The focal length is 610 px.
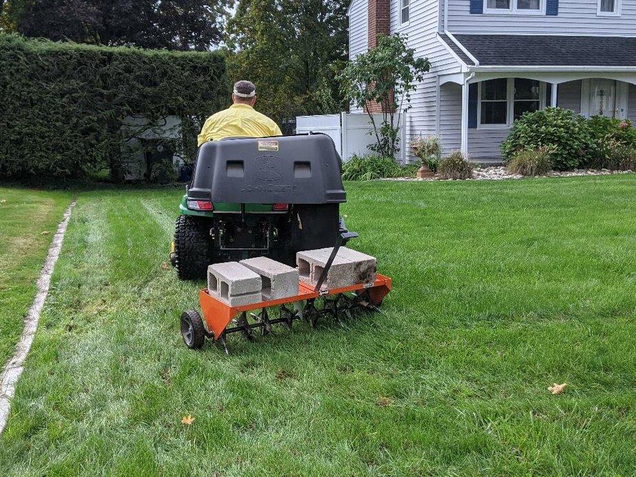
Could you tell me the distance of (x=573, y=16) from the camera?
17423 mm

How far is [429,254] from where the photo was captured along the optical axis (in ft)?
20.1

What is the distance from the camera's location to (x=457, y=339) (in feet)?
12.4

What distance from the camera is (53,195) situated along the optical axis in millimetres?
13227

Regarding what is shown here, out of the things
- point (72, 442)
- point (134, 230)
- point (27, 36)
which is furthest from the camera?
point (27, 36)

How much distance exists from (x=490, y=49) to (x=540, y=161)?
398 cm

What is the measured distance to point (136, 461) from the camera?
8.37 ft

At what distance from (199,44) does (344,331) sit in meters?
23.9

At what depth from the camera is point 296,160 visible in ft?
12.9

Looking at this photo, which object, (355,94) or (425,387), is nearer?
(425,387)

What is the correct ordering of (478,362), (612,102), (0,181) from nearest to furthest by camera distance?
(478,362)
(0,181)
(612,102)

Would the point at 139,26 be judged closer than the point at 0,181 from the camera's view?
No

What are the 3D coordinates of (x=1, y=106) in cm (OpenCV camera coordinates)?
(-702, -293, 1333)

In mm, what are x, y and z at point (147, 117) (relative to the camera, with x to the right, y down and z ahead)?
(-4145, -2930, 14662)

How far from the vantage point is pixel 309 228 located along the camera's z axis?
4234 millimetres

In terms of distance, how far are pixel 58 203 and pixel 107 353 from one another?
904 cm

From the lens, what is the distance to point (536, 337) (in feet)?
12.4

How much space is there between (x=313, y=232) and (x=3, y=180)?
42.3 feet

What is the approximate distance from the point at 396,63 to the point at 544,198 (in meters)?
7.21

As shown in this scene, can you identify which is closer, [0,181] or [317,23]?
[0,181]

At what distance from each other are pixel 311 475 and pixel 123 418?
1.06 m

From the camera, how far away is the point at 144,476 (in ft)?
8.01

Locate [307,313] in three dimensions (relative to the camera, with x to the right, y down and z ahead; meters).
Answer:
(-0.07, 0.51, 4.15)
